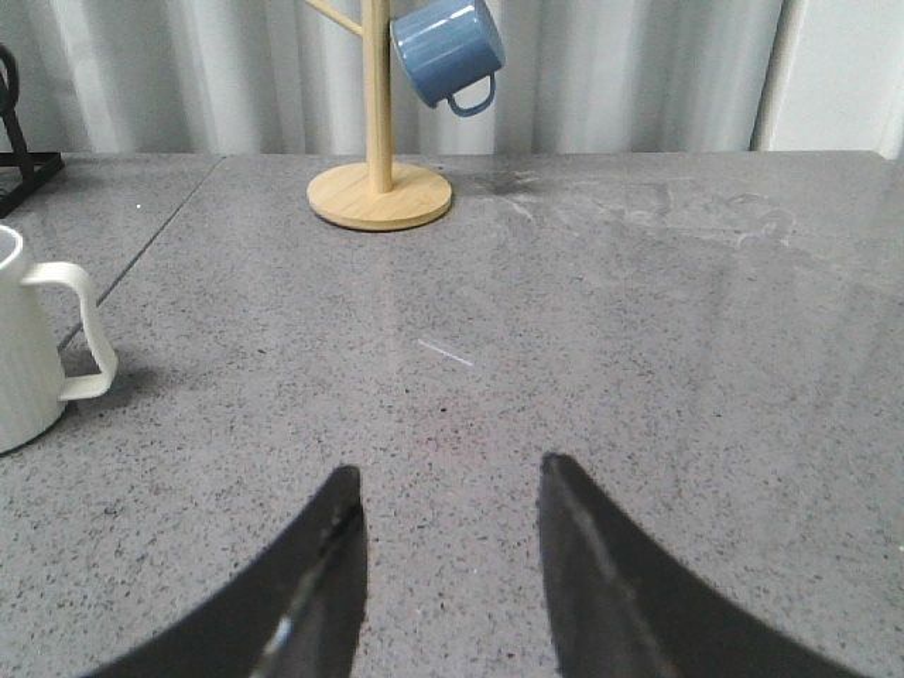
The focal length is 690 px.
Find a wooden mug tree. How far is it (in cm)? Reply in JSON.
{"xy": [377, 194], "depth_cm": 60.0}
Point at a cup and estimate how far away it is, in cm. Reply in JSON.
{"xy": [36, 389], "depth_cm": 35.1}
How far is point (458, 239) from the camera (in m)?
0.56
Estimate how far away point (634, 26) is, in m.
0.69
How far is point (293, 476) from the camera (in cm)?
33.6
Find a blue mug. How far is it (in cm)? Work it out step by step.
Position in the image: (447, 43)
Endpoints: (410, 78), (499, 36)
Size in the image = sqrt((499 - 410)**2 + (78 - 36)**2) = 98 px
Physical size ~ 7.8 cm
Depth = focal length * physical size / size in the image = 690 * 7.8 / 98 = 54.9 cm
